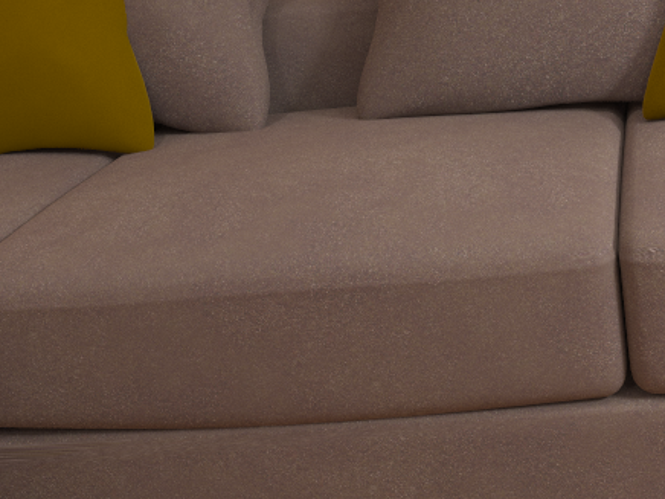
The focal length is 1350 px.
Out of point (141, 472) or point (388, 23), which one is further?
point (388, 23)

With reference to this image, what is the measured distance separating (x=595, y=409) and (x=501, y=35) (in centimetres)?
83

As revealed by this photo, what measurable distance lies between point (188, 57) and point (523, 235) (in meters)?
1.07

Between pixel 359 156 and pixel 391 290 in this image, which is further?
pixel 359 156

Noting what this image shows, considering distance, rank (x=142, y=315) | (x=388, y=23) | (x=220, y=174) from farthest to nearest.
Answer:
(x=388, y=23)
(x=220, y=174)
(x=142, y=315)

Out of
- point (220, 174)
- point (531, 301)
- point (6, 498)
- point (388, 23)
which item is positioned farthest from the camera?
point (388, 23)

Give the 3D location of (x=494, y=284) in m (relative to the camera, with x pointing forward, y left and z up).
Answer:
(1.84, -0.22, -0.05)

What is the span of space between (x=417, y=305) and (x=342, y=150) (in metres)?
0.52

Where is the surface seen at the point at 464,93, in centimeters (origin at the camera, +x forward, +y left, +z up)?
(250, -24, 29)

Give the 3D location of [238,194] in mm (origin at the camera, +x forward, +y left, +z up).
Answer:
(2167, 146, 87)

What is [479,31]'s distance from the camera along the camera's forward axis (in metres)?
2.46

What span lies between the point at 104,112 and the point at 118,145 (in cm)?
7

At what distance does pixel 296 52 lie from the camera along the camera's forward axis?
2833 millimetres

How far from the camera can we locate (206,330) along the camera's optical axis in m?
1.96

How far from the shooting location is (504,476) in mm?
1951

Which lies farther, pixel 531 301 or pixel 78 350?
pixel 78 350

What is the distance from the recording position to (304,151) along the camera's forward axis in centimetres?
236

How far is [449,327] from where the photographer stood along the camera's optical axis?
6.16 ft

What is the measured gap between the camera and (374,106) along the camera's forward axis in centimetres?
260

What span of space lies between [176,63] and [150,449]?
93cm

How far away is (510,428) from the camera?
192cm

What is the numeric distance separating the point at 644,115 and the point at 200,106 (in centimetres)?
90

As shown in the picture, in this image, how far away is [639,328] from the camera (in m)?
1.83
